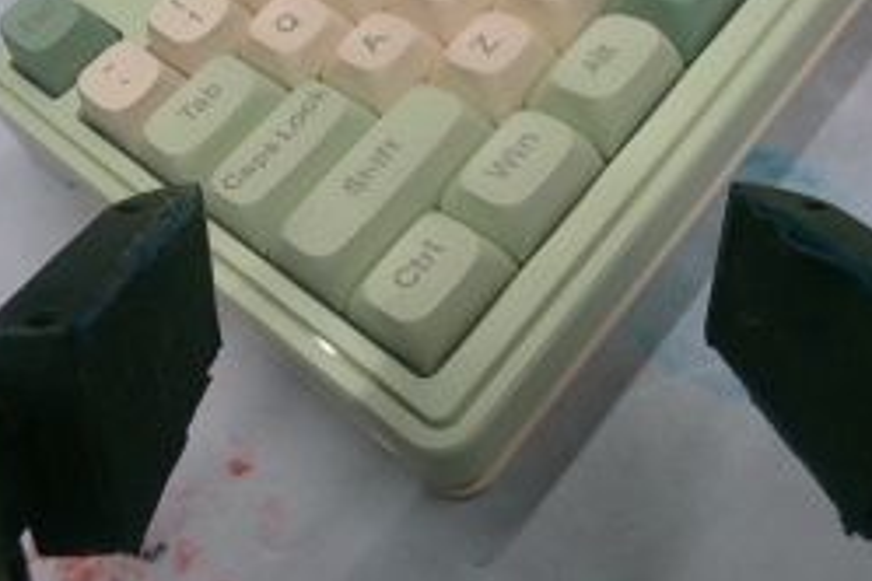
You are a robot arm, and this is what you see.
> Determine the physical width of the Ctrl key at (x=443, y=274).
My estimate is 0.021 m.
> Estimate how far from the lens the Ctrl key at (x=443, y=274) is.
Close to 0.114 m.
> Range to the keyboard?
0.130 m from the camera.
